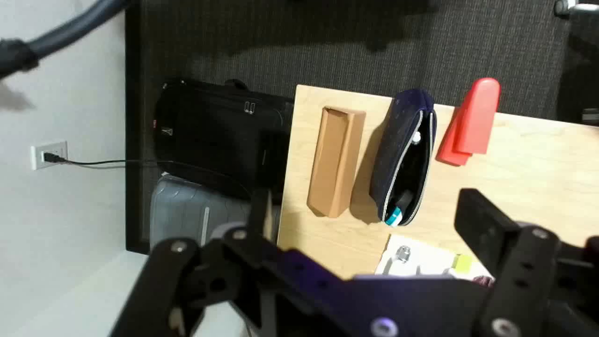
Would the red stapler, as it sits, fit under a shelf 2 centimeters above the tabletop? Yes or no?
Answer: no
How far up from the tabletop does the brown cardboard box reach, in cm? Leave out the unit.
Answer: 7.0
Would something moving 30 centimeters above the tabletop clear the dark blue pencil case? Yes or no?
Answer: yes
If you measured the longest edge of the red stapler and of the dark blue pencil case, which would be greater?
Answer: dark blue pencil case
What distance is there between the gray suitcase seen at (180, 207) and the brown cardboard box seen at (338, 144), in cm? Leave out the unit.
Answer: 91.2
